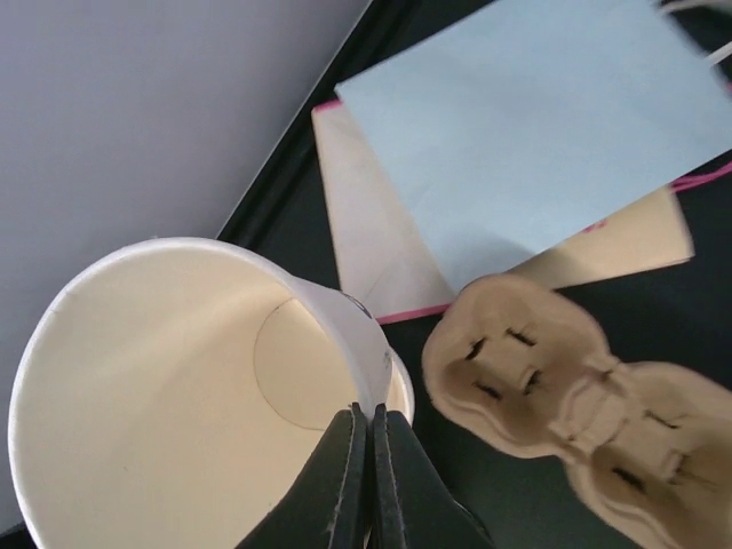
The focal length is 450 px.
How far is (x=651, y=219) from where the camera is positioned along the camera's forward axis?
0.35 m

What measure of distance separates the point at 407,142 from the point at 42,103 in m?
0.25

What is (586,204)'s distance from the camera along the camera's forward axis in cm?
34.1

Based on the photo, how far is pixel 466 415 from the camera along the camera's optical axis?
281 millimetres

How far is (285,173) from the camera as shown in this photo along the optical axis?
428mm

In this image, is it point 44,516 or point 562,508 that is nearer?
point 44,516

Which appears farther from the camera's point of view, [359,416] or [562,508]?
[562,508]

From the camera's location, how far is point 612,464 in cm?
30.1

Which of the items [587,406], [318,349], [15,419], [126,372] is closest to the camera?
[15,419]

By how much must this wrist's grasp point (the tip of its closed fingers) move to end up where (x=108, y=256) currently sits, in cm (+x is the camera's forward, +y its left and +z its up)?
(0.7, 6.0, 3.8)

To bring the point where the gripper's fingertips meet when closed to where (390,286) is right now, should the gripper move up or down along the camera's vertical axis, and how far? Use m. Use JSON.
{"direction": "up", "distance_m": 0.026}

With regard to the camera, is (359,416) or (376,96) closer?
(359,416)

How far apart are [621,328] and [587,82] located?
0.20 metres

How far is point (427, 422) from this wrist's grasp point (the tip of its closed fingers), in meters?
0.27

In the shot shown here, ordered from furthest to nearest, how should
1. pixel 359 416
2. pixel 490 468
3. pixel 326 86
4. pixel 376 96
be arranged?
pixel 326 86 → pixel 376 96 → pixel 490 468 → pixel 359 416

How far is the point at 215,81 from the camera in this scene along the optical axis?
34.8 cm

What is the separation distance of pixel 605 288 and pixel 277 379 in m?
0.28

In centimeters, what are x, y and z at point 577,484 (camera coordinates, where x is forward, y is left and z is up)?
(27.3, -12.9, -12.7)

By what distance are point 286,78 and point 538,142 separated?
235 mm

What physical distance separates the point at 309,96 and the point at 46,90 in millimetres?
260

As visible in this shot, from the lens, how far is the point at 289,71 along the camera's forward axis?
41.9 centimetres

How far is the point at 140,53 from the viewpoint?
28.1 centimetres

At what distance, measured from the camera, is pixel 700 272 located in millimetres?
346

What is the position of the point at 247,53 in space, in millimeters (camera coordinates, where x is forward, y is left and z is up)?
(361, 97, 182)

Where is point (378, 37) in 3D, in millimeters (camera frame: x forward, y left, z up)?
(453, -10, 244)

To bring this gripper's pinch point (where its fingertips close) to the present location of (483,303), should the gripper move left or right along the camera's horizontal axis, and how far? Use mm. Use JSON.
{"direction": "right", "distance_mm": 79}

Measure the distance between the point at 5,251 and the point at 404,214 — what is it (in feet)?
0.89
